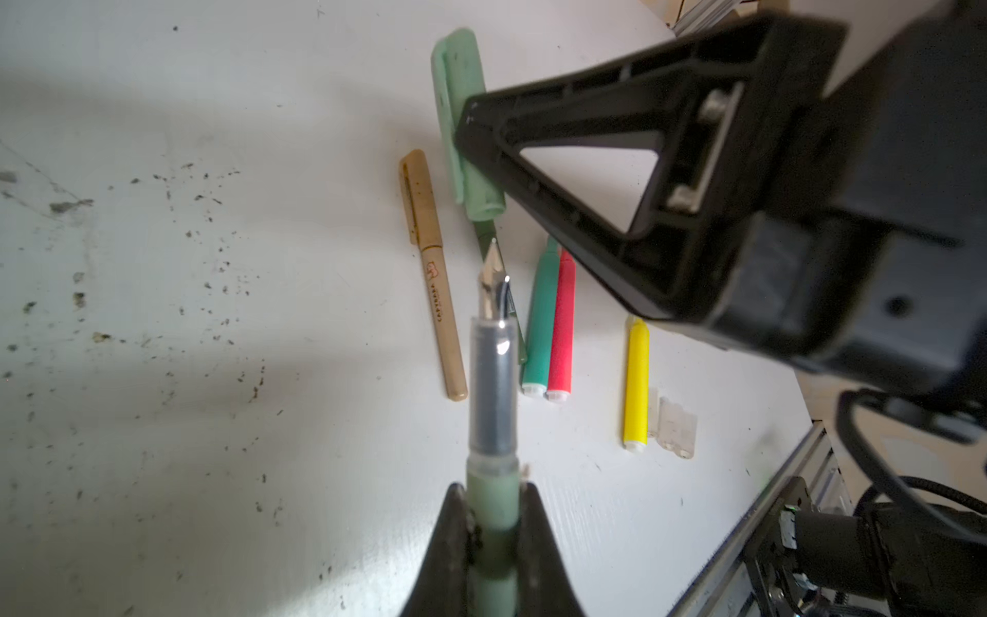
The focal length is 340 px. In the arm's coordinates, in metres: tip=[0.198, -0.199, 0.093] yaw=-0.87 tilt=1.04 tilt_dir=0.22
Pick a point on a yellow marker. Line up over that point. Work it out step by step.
Yellow marker: pixel (635, 403)
Spot straight below the gripper: (384, 488)
Error right in the picture ≈ 0.185 m
Error up in the picture ≈ 0.047 m
Picture right, in the arm's axes = (cos(yaw), sin(yaw)) = (cos(-0.87), sin(-0.87)) = (0.645, -0.764)
Picture up, in the arm's axes = (-sin(yaw), cos(yaw)) = (0.764, 0.645)
Move = error right × picture right + error up × picture up = 0.185 × (0.645, -0.764) + 0.047 × (0.764, 0.645) = (0.155, -0.111) m
Target = tip + move = (0.198, -0.199) + (0.155, -0.111) = (0.353, -0.310) m
Distance to move = √(0.155² + (-0.111)²) = 0.191 m
Lined up already (within 0.02 m)? 0.191 ≥ 0.02, so no
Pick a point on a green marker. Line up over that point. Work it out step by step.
Green marker: pixel (546, 275)
Spot straight below the gripper: (384, 488)
Error right in the picture ≈ 0.097 m
Error up in the picture ≈ 0.123 m
Picture right, in the arm's axes = (cos(yaw), sin(yaw)) = (cos(-0.87), sin(-0.87)) = (0.645, -0.764)
Picture up, in the arm's axes = (-sin(yaw), cos(yaw)) = (0.764, 0.645)
Move = error right × picture right + error up × picture up = 0.097 × (0.645, -0.764) + 0.123 × (0.764, 0.645) = (0.157, 0.005) m
Target = tip + move = (0.198, -0.199) + (0.157, 0.005) = (0.355, -0.194) m
Distance to move = √(0.157² + 0.005²) = 0.157 m
Lined up already (within 0.02 m)? 0.157 ≥ 0.02, so no
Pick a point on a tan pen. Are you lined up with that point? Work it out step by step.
Tan pen: pixel (413, 170)
Spot straight below the gripper: (384, 488)
Error right in the picture ≈ -0.008 m, after correcting for the viewing angle (in raw pixels, the point is right of the landing spot)
Error up in the picture ≈ 0.153 m
Picture right, in the arm's axes = (cos(yaw), sin(yaw)) = (cos(-0.87), sin(-0.87)) = (0.645, -0.764)
Picture up, in the arm's axes = (-sin(yaw), cos(yaw)) = (0.764, 0.645)
Move = error right × picture right + error up × picture up = -0.008 × (0.645, -0.764) + 0.153 × (0.764, 0.645) = (0.112, 0.105) m
Target = tip + move = (0.198, -0.199) + (0.112, 0.105) = (0.310, -0.094) m
Distance to move = √(0.112² + 0.105²) = 0.154 m
Lined up (within 0.02 m)? 0.154 ≥ 0.02, so no
